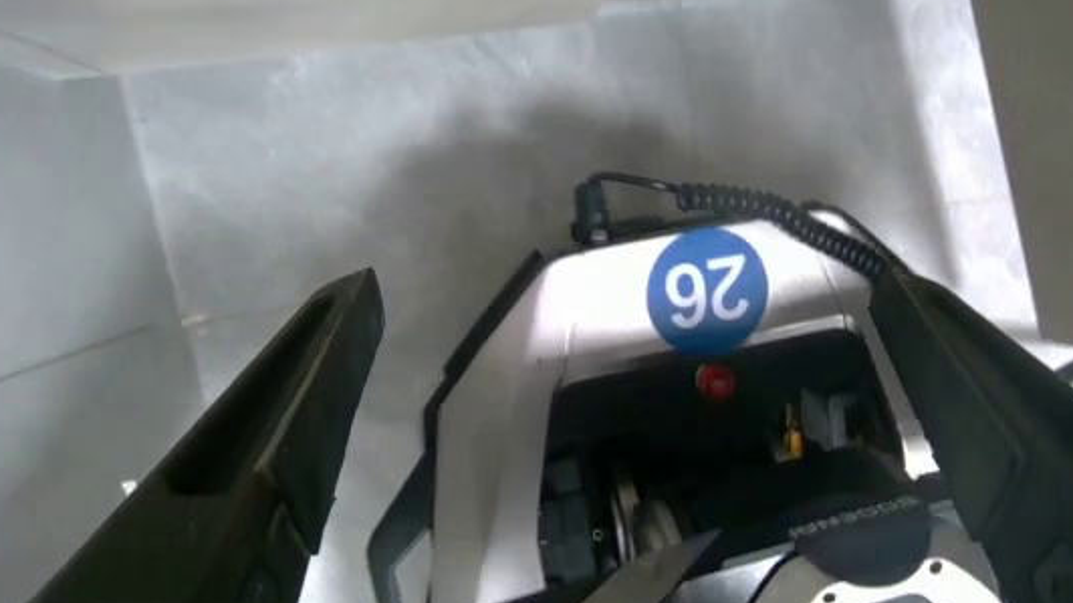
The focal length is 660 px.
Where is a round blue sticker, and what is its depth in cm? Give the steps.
Pixel: (708, 281)
Endpoints: (707, 228), (707, 353)
Apparent size = 353 - 228 = 125 px
Actual size ≈ 9.6 cm
Depth = focal length · actual size / apparent size = 660 · 9.6 / 125 = 50.7 cm
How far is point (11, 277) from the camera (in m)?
0.42
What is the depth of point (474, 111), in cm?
64.3
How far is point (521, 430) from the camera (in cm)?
49.7
